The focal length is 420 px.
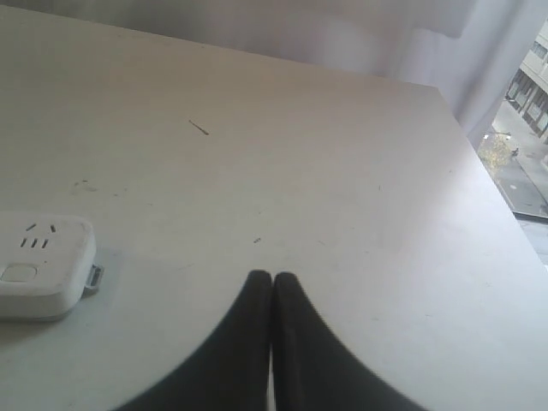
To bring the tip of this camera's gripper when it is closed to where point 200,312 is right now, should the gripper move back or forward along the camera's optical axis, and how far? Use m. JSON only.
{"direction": "forward", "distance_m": 0.153}

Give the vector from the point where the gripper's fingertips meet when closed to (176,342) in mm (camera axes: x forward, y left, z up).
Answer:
(135, 57, -62)

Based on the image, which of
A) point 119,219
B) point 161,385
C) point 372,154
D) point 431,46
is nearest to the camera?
point 161,385

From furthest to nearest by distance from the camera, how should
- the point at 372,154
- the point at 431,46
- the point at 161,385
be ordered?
the point at 431,46 > the point at 372,154 > the point at 161,385

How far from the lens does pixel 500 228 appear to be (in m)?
0.391

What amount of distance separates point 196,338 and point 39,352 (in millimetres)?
86

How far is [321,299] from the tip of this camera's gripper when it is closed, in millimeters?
185

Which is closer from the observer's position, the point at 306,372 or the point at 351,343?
the point at 306,372

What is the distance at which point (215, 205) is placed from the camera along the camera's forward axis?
1.181 feet

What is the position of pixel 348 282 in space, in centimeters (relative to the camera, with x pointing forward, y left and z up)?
(31.2, -5.6, -7.1)

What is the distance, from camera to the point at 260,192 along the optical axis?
38.3cm

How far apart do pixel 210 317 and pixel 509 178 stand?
218.3 centimetres

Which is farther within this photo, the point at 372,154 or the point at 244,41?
the point at 244,41

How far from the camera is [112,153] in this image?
39.7 centimetres

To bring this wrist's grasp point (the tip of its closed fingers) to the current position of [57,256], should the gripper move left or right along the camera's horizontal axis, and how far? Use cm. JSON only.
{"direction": "left", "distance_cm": 12.7}

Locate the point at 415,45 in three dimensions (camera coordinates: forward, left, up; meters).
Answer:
(0.648, -0.217, 0.215)

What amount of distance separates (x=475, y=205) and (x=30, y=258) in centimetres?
37.7

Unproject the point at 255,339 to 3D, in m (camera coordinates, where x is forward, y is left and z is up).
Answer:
(0.081, 0.003, -0.029)

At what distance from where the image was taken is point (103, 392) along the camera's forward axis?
8.92 inches

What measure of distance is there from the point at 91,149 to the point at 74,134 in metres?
0.031

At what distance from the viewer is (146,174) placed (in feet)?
1.247

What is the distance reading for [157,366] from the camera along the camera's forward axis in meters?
0.242

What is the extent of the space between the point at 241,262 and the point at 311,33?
44.8 cm

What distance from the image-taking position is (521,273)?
1.134 ft

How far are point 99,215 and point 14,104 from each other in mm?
200

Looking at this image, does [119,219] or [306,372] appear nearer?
[306,372]

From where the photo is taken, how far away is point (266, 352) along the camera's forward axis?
0.083 metres
